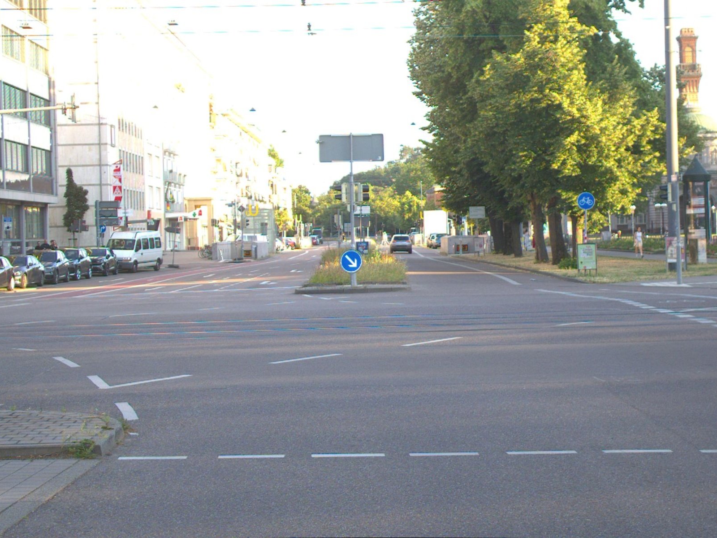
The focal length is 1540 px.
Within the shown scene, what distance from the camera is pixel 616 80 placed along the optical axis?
6083cm

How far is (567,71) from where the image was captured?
2332 inches

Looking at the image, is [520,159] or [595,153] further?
[520,159]

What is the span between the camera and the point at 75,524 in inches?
338

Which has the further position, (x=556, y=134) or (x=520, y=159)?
(x=520, y=159)

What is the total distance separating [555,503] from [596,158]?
5336cm

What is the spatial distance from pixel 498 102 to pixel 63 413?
55813mm

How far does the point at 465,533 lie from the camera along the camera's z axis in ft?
26.9

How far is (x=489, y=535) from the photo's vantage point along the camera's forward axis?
322 inches

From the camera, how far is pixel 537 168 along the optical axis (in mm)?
60903

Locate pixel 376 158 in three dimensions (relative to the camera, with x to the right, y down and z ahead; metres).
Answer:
(0.54, -3.40, 47.32)

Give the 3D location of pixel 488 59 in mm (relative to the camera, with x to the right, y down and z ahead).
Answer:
(5968, -9582, 70512)

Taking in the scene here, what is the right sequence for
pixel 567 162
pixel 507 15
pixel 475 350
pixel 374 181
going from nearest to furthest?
pixel 475 350, pixel 374 181, pixel 567 162, pixel 507 15

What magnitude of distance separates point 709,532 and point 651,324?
15.9m

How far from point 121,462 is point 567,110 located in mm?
49581

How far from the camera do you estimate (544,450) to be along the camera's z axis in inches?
449

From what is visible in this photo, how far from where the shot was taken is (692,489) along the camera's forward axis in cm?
956

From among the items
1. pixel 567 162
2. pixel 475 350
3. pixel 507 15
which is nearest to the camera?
pixel 475 350

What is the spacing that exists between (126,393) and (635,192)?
46935mm

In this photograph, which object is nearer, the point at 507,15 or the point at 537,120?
the point at 537,120

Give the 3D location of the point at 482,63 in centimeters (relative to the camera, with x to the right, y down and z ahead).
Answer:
(592, -973, 7314)

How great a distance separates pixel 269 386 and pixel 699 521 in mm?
8080

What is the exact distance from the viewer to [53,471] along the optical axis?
1043 centimetres
